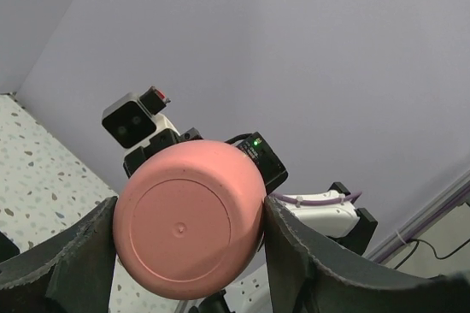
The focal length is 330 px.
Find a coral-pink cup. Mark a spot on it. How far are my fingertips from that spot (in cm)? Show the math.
Where the fingertips would meet: at (194, 200), depth ~ 14.8 cm
Coral-pink cup: at (189, 207), depth ~ 12.0 cm
Ahead = object depth - fingertip depth = 12.0 - 14.8 = -2.8 cm
Right of the fingertips ~ 0.0 cm
Down from the fingertips ~ -0.2 cm
Total distance = sqrt(ahead**2 + right**2 + down**2) = sqrt((-2.8)**2 + 0.0**2 + (-0.2)**2) = 2.8 cm
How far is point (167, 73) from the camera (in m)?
0.877
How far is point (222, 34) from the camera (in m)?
0.827
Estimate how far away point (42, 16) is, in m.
0.840
